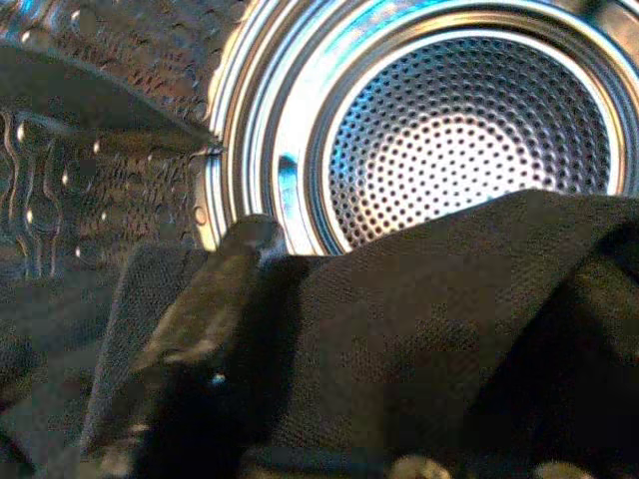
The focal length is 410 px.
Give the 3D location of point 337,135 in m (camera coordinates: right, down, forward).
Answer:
(0.020, -0.126, 0.500)

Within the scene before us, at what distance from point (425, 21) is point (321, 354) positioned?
19.09 inches

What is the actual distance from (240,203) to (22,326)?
15.26 inches

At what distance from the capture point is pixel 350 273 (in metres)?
0.08

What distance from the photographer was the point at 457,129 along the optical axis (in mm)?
471

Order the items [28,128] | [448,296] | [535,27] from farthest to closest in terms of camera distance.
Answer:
[535,27]
[28,128]
[448,296]

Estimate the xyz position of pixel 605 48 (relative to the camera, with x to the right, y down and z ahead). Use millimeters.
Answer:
(292, -194, 408)

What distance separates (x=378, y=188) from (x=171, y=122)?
0.828 ft

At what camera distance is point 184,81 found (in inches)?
17.54

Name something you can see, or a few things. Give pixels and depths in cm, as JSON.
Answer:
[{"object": "black cloth", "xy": [449, 330], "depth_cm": 6.2}]

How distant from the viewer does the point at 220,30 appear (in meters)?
0.45

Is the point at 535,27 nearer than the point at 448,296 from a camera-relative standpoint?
No

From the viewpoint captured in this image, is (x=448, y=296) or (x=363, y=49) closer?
(x=448, y=296)

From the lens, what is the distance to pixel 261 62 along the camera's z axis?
46.5 cm

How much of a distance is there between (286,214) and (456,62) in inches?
10.62

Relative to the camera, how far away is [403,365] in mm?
64

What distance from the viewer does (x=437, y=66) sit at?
468 mm

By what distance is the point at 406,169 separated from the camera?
1.609 feet
